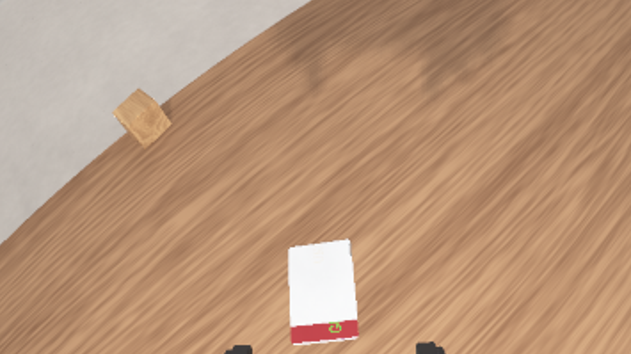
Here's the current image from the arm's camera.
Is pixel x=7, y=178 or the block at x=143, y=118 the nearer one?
the block at x=143, y=118

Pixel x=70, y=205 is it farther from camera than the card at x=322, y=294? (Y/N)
Y

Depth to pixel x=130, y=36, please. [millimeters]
roughly 2428 mm

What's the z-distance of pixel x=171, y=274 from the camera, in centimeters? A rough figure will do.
roughly 41 cm

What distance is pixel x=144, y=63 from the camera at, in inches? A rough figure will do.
roughly 88 in

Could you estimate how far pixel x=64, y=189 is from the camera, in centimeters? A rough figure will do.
roughly 51 cm

